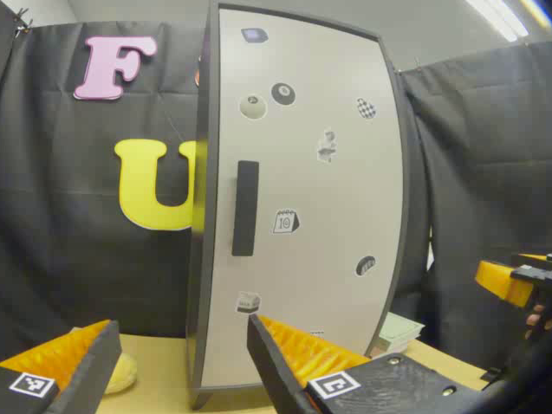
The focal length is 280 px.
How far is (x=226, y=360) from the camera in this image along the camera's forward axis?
16.43 inches

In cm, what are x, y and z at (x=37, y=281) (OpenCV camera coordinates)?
(-72.8, 30.7, 61.3)

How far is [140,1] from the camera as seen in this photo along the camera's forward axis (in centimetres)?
152.0

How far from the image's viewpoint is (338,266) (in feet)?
1.536

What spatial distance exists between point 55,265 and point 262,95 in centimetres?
80.5

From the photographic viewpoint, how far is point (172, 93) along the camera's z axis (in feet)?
2.726

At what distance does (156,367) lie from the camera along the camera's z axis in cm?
61.2

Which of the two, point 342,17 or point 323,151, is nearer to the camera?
point 323,151

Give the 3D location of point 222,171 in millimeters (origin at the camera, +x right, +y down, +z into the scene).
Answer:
(-76, -57, 386)

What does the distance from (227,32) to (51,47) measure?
84.8 centimetres

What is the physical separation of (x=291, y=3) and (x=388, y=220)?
226.6 cm

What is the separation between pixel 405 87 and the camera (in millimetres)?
1230

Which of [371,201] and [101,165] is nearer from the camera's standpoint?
[371,201]

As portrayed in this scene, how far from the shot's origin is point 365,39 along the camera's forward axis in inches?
19.27

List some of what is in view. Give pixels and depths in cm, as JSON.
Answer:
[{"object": "pale sticker-covered door", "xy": [307, 197], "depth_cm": 43.4}, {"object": "dark vertical handle", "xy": [244, 208], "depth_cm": 37.0}]

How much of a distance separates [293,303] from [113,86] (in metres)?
0.919

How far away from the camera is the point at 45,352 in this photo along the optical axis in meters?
0.076
